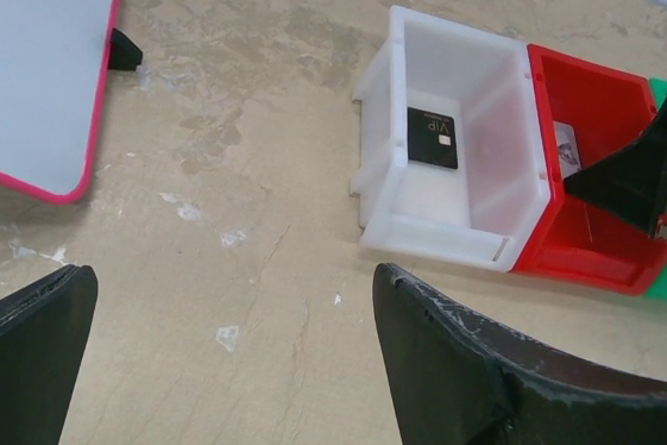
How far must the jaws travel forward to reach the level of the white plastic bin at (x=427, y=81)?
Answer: 29.5 centimetres
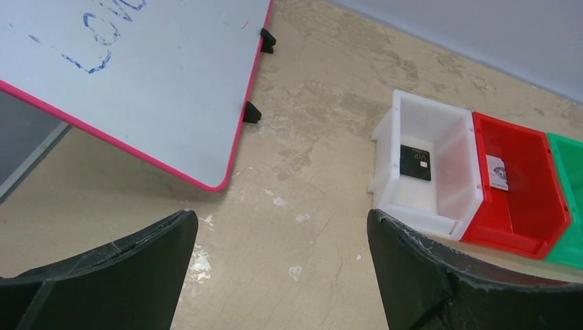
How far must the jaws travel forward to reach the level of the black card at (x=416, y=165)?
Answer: 22.5 centimetres
